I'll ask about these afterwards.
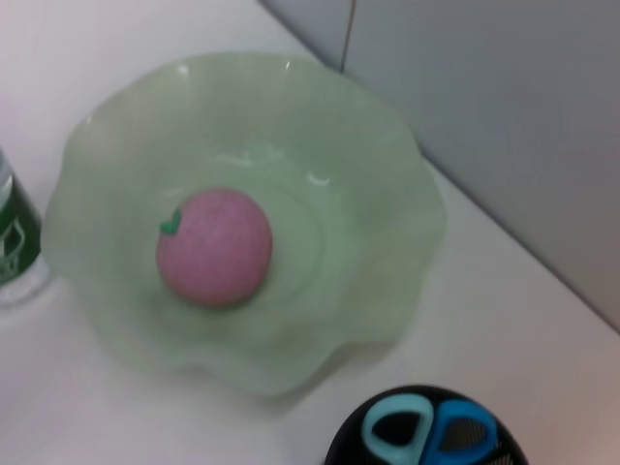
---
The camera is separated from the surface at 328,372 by 341 mm.
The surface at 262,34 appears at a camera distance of 465 mm.
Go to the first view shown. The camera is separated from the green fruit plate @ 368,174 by 376 mm.
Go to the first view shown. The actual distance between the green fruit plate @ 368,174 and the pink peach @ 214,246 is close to 119 mm.
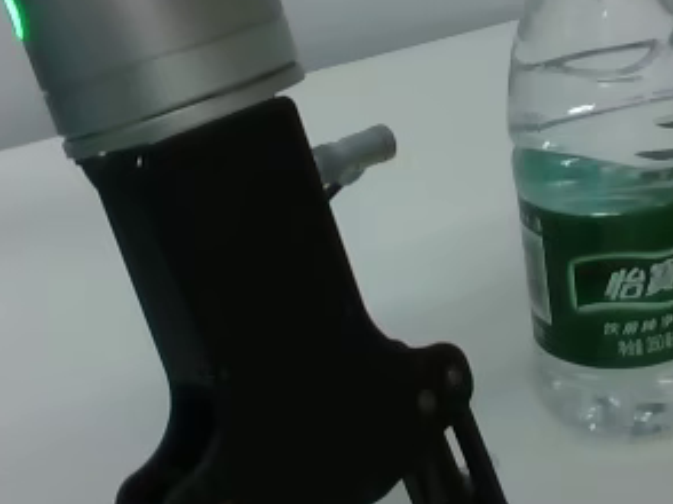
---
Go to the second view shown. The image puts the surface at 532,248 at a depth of 430 mm.
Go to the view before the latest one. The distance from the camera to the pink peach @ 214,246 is 310 mm.
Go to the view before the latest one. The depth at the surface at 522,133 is 345 mm.
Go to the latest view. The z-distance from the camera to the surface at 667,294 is 415 mm.
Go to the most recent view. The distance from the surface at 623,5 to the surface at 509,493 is 151 mm.
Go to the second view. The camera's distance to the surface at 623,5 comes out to 392 mm.
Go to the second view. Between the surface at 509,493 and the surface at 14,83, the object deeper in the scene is the surface at 14,83.
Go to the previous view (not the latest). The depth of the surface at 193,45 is 452 mm.
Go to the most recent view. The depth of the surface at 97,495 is 463 mm.
